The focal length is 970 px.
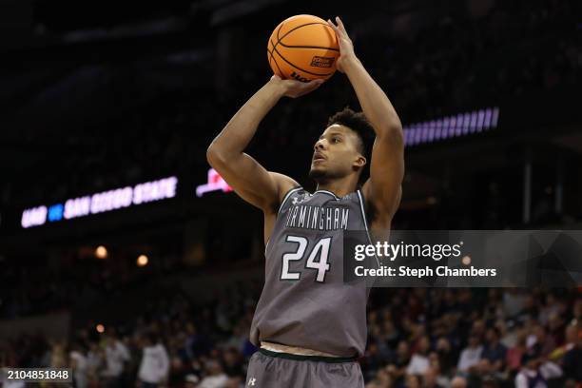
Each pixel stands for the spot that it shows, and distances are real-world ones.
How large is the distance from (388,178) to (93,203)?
1842 cm

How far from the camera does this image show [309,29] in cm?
464

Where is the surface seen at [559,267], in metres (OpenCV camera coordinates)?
(2.86, 0.78, 10.30)

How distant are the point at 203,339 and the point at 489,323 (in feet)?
18.3

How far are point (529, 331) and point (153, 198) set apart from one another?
37.1ft

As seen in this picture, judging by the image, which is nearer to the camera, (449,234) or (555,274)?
(555,274)

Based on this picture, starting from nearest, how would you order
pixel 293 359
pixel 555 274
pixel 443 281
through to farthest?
1. pixel 293 359
2. pixel 443 281
3. pixel 555 274

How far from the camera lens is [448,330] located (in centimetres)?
1255

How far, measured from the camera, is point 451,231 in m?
15.3

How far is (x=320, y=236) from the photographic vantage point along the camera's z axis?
4352 mm

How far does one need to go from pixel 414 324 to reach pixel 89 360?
577 centimetres

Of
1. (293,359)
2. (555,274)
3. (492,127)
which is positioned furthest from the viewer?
(492,127)

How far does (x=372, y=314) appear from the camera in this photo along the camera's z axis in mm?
15062

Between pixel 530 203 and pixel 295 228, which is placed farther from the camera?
pixel 530 203

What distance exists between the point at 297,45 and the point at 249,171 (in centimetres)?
65

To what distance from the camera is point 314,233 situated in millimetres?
4359

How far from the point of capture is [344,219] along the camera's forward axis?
14.3ft

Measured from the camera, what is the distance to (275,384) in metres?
4.21

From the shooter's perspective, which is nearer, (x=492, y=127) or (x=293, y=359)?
(x=293, y=359)

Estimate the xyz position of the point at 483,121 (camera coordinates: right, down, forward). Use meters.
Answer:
(3.26, -1.23, 16.39)

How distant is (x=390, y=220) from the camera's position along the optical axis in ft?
14.3

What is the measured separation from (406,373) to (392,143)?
7.65 m

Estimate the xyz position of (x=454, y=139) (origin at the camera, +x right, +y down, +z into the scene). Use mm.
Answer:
(2814, -944, 16719)
